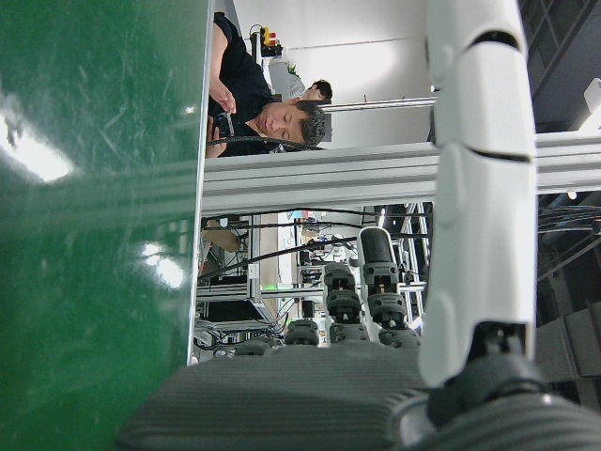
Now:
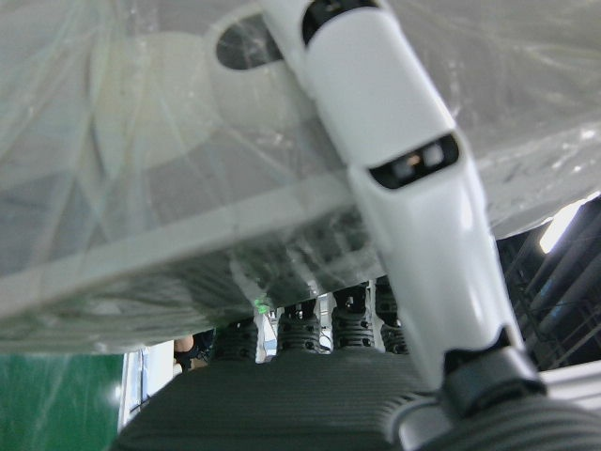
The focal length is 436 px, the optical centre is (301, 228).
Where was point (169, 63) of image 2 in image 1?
out of view
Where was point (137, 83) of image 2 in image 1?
out of view
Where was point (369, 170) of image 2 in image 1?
moved
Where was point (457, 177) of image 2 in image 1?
moved
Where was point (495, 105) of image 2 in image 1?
out of view
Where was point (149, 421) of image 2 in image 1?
on the gripper
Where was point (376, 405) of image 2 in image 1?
on the gripper
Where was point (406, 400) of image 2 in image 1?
on the gripper
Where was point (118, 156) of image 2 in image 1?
out of view
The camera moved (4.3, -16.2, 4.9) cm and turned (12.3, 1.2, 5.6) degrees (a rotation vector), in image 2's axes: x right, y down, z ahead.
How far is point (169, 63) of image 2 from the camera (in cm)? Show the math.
Same point in image 1: out of view, so can't triangulate
Depth by eye ≈ 10.8 cm
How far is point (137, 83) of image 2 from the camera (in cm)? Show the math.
Same point in image 1: out of view, so can't triangulate
Depth by eye ≈ 10.5 cm
